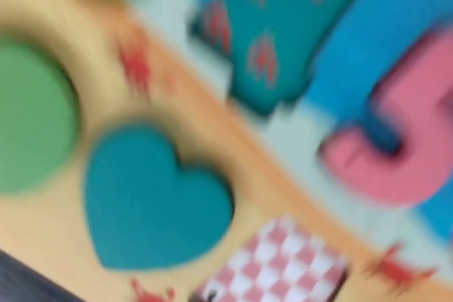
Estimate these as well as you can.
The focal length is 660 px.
The heart at (x=152, y=195) less wide than 82 mm? Yes or no?

Yes

What's the z-distance of the heart at (x=152, y=195) from the camera in mm?

~164 mm

